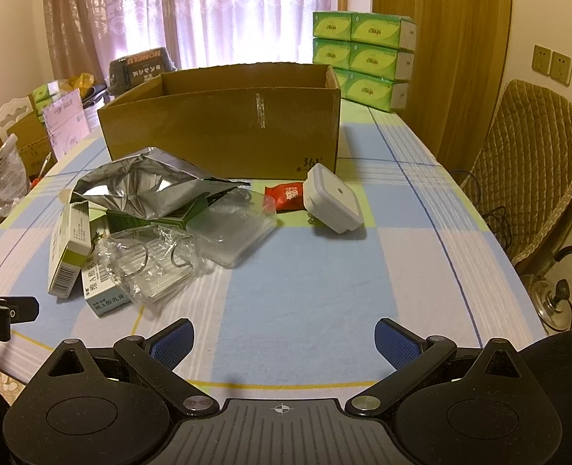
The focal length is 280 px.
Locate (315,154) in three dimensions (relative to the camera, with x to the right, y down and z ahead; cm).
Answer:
(3.6, -9.7, 34.3)

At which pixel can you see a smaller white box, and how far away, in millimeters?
(104, 289), 202 millimeters

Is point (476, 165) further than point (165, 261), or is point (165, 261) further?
point (476, 165)

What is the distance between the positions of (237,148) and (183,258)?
165 millimetres

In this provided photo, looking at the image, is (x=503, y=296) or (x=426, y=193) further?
(x=426, y=193)

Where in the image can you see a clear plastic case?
[240,228]

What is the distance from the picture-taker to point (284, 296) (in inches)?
9.11

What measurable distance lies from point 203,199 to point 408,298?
8.41 inches

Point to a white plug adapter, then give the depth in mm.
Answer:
(330, 199), 259 mm

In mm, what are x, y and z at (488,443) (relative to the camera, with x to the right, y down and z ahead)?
(40, 40, 33)

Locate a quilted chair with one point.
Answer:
(527, 170)

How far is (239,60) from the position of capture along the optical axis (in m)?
1.328

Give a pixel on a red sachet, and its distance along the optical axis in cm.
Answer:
(288,195), 31.2 cm

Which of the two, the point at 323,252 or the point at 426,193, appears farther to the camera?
the point at 426,193

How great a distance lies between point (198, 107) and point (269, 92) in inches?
3.46

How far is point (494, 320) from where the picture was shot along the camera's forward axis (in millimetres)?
200

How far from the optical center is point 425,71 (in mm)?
688

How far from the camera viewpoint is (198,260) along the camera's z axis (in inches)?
9.96

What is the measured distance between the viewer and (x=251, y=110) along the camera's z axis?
307mm

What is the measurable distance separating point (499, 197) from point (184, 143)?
0.839 metres

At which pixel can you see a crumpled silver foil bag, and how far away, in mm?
(140, 186), 248 mm

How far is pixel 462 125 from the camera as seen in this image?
2.591 ft

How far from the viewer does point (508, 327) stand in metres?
0.192
